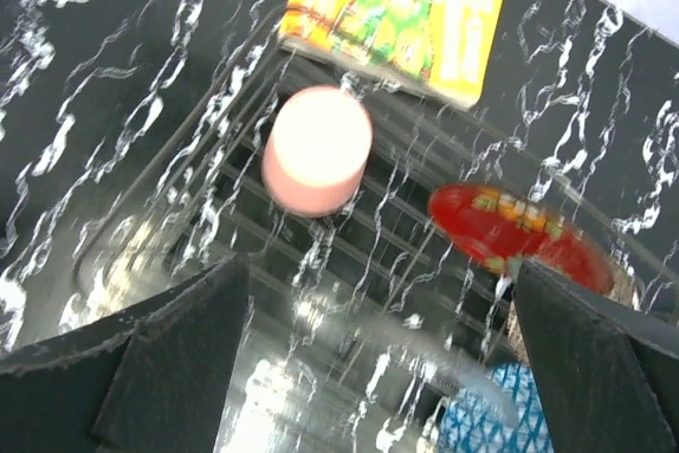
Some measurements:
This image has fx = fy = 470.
For the salmon-pink cup, the stationary target, which direction must the red floral plate seen at (492, 225) be moved horizontally in the image?
left
Considering only the image's vertical axis, to reach the salmon-pink cup, which way does the red floral plate seen at (492, 225) need to move?
up
